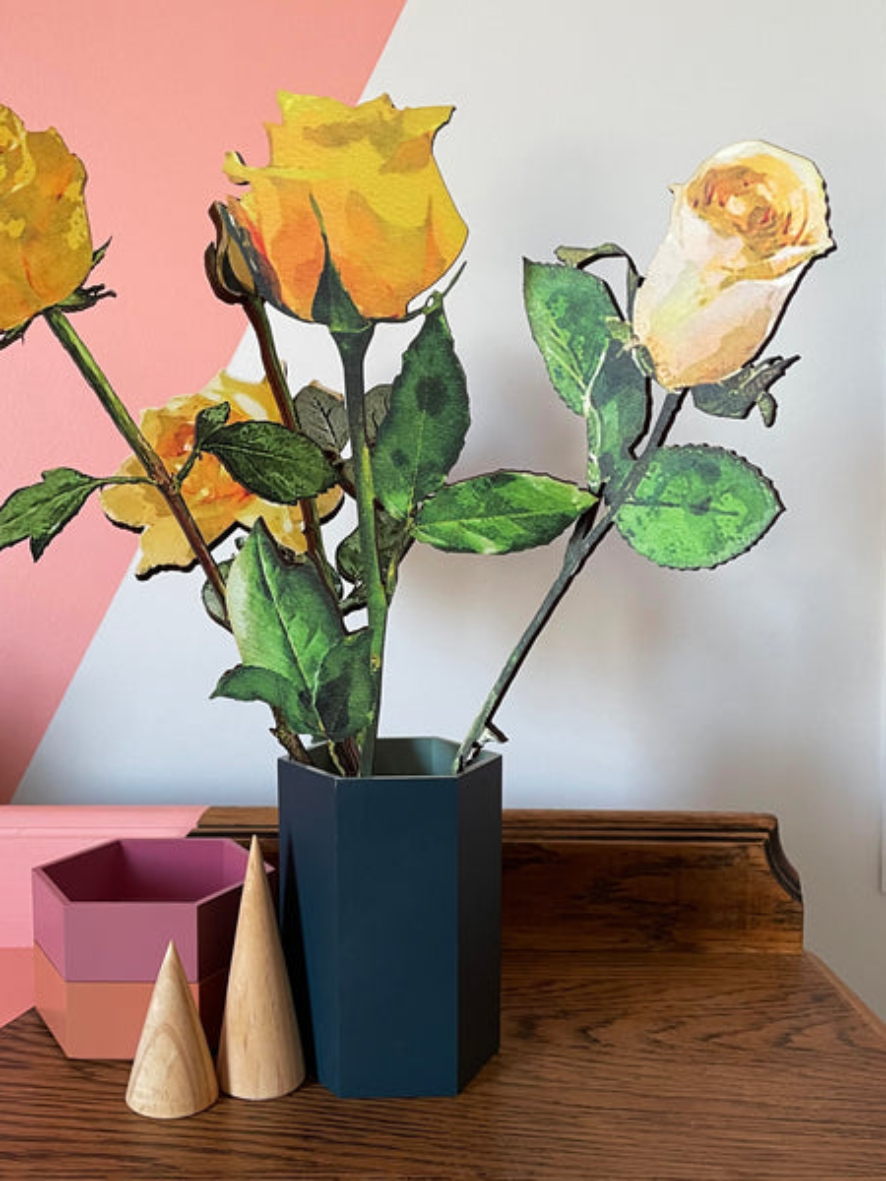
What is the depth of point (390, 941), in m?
0.597
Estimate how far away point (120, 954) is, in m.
0.645
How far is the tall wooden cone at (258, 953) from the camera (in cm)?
61.1
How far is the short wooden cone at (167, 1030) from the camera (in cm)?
59.3
